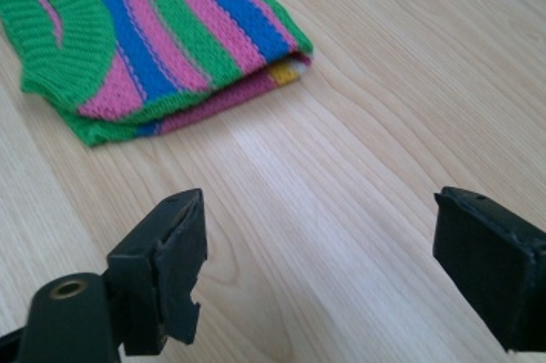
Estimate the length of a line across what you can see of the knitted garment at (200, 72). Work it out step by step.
Actual span ≈ 13.3 cm
Endpoints: (22, 72), (299, 72)
Apparent span = 299 - 22 = 277 px
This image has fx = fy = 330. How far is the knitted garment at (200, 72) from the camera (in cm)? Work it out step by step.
Depth = focal length · actual span / apparent span = 330 · 13.3 / 277 = 15.8 cm
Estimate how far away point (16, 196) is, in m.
0.134
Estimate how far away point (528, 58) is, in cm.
25.4
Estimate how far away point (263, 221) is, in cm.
15.1
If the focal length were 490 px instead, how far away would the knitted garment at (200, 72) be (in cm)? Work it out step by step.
Depth = focal length · actual span / apparent span = 490 · 13.3 / 277 = 23.5 cm
